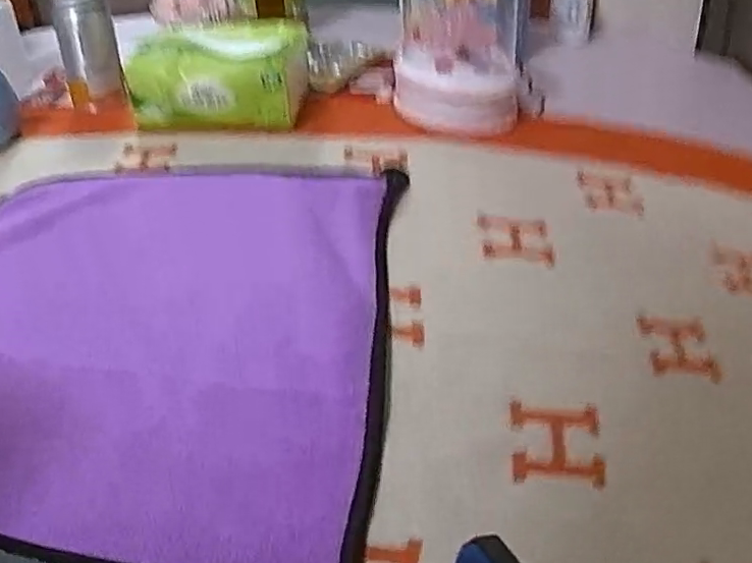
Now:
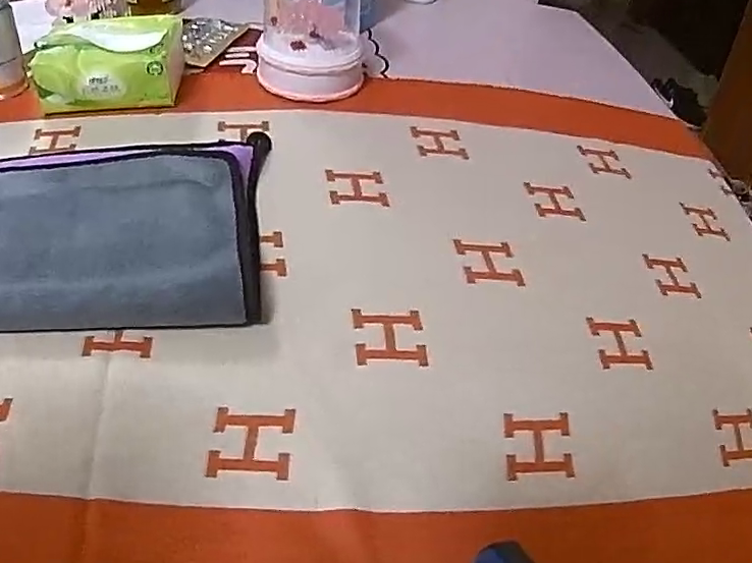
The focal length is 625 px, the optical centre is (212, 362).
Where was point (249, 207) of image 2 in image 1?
[379, 251]
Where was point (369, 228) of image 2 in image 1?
[530, 291]
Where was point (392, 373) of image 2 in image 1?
[559, 496]
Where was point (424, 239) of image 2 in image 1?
[598, 311]
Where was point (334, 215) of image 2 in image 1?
[487, 271]
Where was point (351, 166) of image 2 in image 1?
[508, 211]
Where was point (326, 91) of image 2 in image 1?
[475, 122]
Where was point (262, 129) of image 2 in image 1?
[398, 161]
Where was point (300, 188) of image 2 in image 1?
[443, 235]
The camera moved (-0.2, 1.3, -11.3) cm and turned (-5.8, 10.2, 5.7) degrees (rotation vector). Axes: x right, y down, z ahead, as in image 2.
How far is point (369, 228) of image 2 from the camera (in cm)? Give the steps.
Same point in image 1: (530, 291)
Lens distortion: too large to triangulate
Depth by eye ≈ 44.8 cm
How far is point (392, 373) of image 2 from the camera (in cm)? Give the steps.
Same point in image 1: (559, 496)
Lens distortion: too large to triangulate
Depth by eye ≈ 37.5 cm
